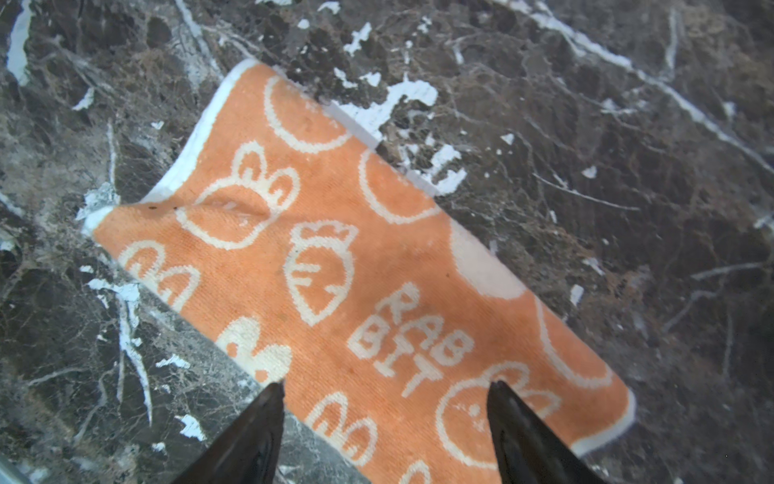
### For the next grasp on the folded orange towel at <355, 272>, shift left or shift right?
Left

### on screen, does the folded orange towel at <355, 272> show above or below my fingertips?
Above

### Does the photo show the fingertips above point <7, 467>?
Yes

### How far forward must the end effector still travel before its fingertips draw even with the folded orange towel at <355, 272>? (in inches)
2.3 inches

